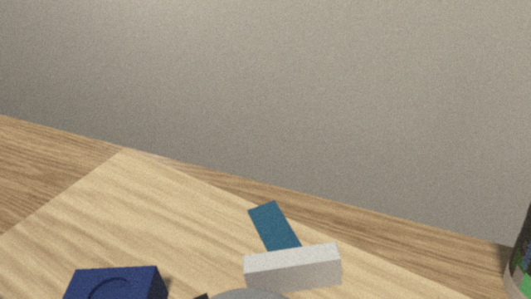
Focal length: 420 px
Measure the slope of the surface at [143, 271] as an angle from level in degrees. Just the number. 0
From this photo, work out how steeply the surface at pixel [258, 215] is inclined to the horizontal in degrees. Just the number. 0
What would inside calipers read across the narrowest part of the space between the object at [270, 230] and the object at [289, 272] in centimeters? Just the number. 0.5
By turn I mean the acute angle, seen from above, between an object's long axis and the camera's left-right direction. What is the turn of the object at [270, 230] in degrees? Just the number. 69
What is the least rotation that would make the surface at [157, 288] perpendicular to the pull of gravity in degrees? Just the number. 90
